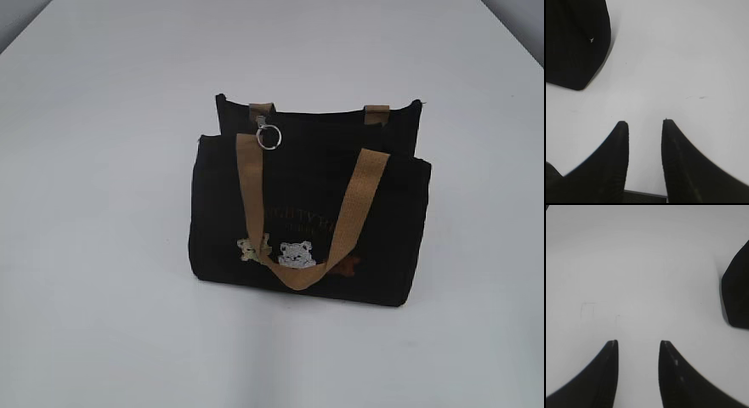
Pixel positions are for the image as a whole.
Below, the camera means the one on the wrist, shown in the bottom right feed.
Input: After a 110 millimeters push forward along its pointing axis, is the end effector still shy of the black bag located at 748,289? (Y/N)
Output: Y
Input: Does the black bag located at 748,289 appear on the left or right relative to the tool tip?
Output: Right, no doubt.
